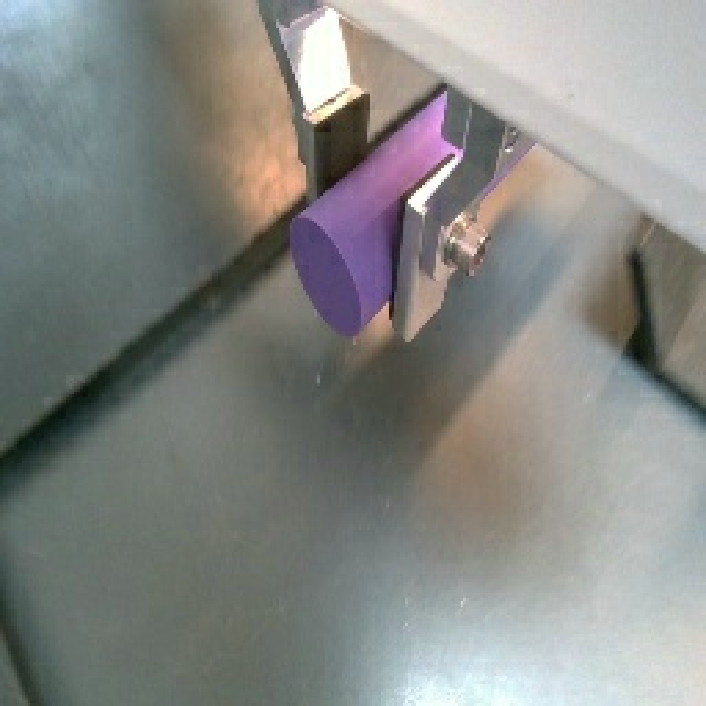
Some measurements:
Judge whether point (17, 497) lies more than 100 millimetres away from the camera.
yes
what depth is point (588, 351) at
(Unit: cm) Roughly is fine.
17 centimetres
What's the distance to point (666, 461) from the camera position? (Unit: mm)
154 millimetres
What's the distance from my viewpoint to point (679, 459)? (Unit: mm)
154 millimetres
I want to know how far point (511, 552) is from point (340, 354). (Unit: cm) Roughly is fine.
8 centimetres
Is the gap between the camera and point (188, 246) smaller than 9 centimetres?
no
